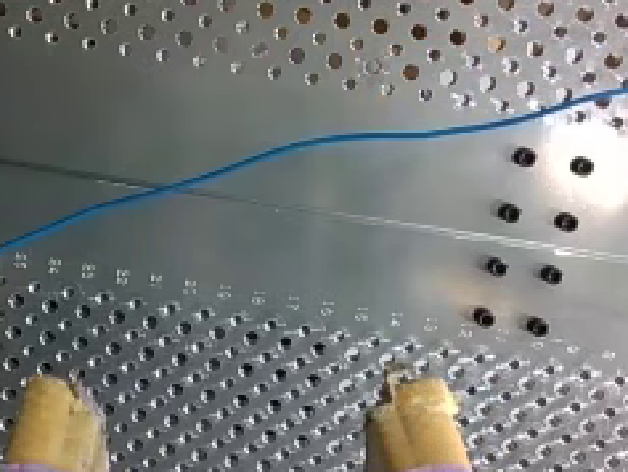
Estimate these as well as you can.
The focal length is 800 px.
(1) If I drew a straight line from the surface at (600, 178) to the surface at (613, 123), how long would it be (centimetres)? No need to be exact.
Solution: 3 centimetres
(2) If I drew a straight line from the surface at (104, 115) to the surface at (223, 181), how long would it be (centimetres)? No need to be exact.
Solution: 7 centimetres
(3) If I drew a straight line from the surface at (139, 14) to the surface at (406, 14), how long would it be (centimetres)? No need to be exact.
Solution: 14 centimetres
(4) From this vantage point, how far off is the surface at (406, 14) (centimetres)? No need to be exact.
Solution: It's about 43 centimetres away.
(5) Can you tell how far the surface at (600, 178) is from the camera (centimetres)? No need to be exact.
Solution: I'd say 45 centimetres.
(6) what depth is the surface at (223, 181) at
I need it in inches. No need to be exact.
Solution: 17 inches, roughly.
